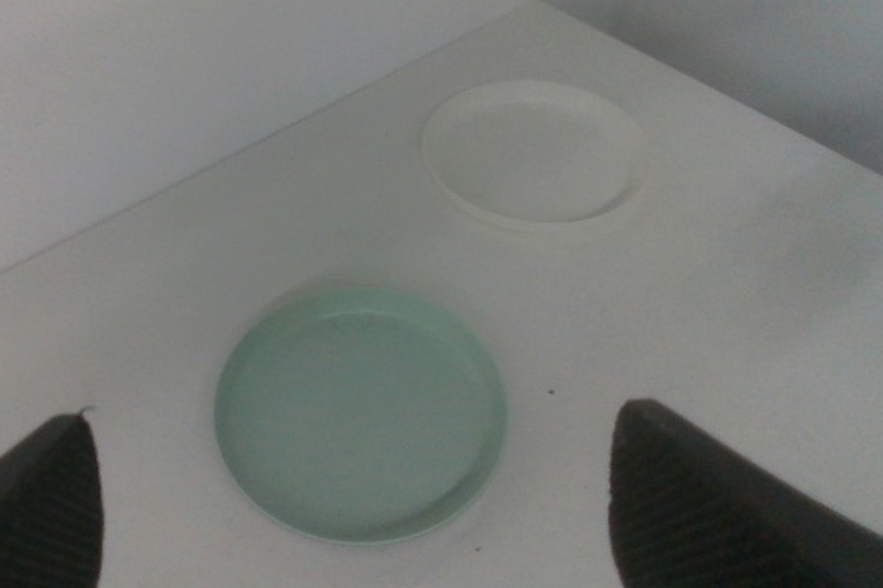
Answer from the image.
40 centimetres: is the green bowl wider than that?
No.
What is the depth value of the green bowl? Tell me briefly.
Somewhere near 55 centimetres.
